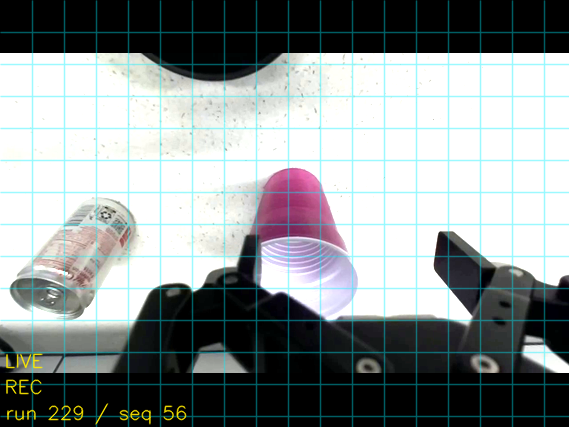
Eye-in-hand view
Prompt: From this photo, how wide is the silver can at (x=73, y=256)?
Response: Roughly 5.6 centimetres.

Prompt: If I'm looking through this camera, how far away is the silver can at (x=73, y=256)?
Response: Roughly 26.1 centimetres.

